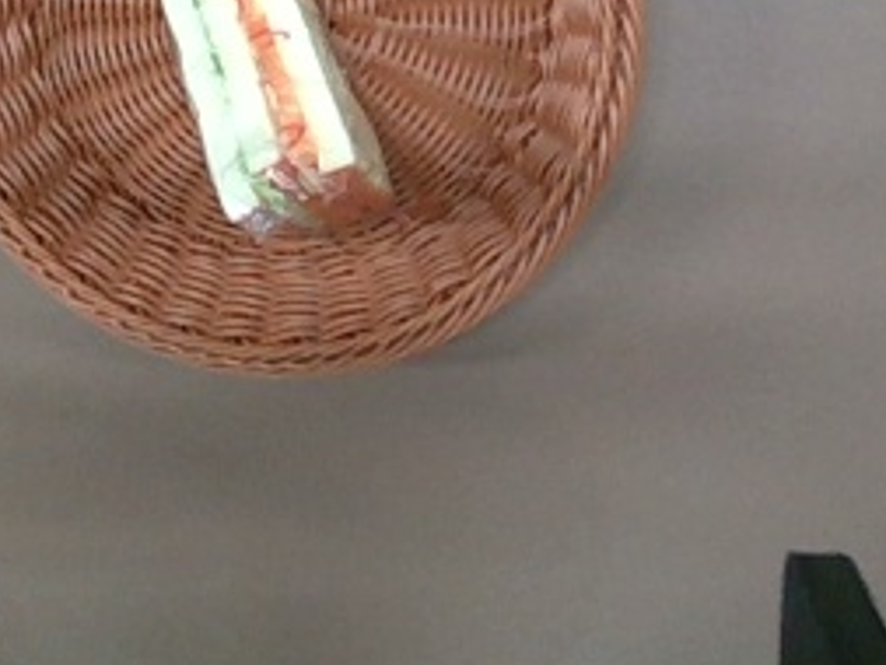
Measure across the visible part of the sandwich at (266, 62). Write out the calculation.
Physical span ~ 5.5 cm
Edges: (190, 97), (324, 36)
Span in the image = sqrt((324 - 190)**2 + (97 - 36)**2) = 147 px
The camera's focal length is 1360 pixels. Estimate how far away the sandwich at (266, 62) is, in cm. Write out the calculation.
Distance from the camera = focal length * physical span / span in the image = 1360 * 5.5 / 147 = 50.9 cm
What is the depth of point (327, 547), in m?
0.641
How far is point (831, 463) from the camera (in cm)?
62.7
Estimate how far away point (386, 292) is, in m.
0.579
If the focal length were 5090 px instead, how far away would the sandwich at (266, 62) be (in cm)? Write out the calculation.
Distance from the camera = focal length * physical span / span in the image = 5090 * 5.5 / 147 = 190.4 cm
